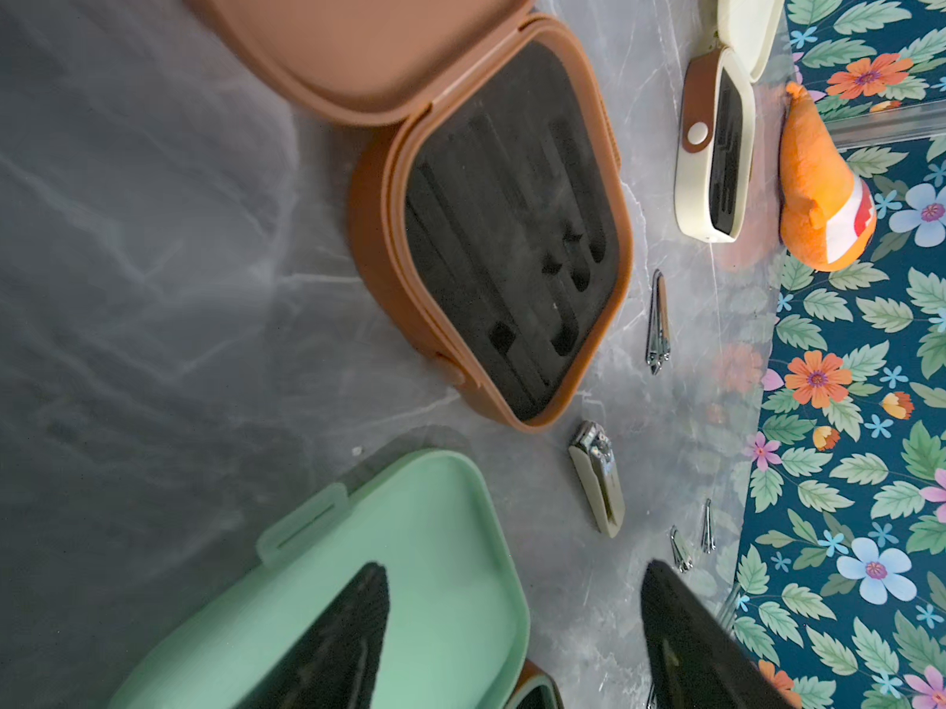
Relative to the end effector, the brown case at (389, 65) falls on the left.
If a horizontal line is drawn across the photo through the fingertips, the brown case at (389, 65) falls above it.
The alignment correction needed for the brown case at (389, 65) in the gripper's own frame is 3.0 cm left and 10.3 cm up.
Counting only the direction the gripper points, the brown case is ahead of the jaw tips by 4.6 cm.
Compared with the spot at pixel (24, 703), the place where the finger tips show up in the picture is higher.
